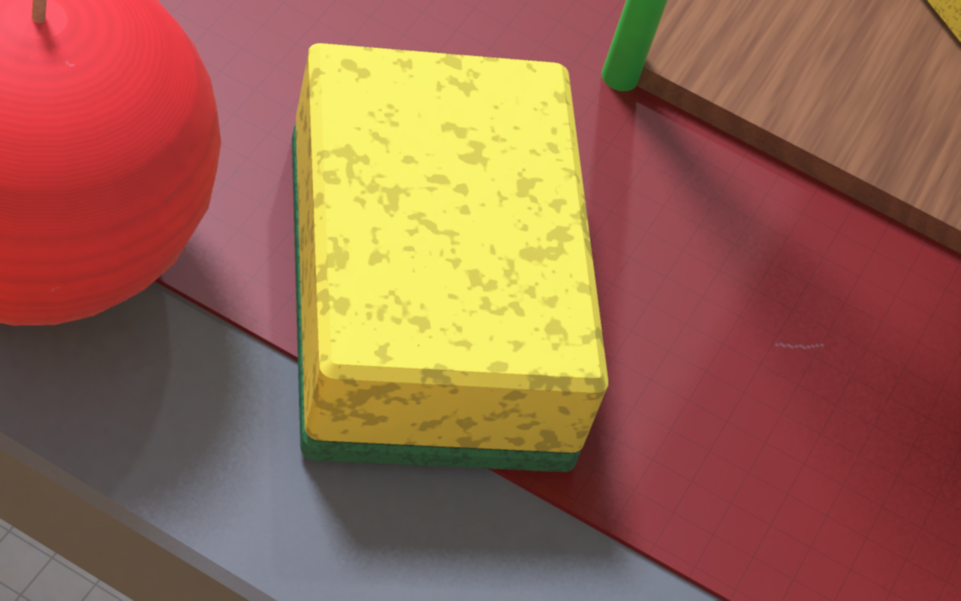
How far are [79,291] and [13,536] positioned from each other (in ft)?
3.08

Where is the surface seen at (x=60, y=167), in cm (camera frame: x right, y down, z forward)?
(-7.4, -2.3, 40.1)

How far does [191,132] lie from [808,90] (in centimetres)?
16.6

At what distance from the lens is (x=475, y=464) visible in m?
0.45

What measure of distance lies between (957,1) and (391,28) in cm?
13.5

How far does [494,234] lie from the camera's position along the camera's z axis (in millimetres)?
445

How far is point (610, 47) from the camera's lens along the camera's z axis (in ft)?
1.69

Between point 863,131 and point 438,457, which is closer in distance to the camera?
point 438,457

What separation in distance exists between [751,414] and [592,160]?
0.236 ft

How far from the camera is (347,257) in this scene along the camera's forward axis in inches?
17.11

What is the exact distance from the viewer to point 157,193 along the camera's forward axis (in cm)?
41.3

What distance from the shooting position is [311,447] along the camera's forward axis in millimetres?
437

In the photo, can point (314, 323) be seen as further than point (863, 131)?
No

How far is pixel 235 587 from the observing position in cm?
42.5

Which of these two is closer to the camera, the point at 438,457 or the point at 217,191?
the point at 438,457

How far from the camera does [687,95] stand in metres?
0.52

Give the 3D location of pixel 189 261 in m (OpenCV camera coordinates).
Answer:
(-0.060, -0.008, 0.465)
